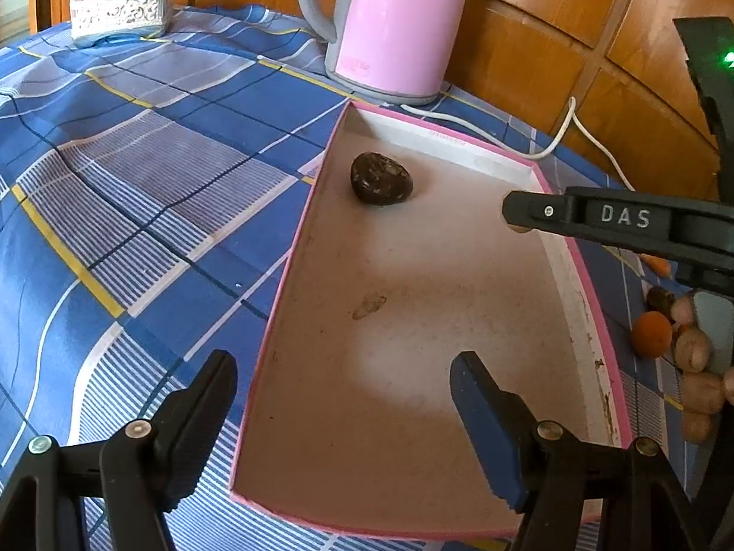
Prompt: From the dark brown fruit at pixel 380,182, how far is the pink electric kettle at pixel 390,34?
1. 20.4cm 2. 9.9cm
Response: 1.

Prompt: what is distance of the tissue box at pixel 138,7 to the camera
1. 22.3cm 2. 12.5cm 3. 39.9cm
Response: 3.

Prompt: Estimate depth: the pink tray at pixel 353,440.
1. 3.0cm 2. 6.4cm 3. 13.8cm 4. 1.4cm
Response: 3.

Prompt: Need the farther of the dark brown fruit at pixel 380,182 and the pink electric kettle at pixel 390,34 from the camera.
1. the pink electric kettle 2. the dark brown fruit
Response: 1.

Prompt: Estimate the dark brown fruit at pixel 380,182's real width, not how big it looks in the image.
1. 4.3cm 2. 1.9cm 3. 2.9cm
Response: 1.

